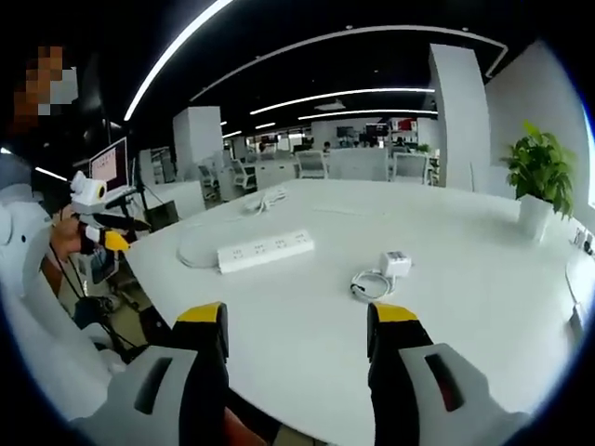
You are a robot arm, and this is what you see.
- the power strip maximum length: 19.6cm
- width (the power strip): 5.3cm
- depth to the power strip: 38.9cm
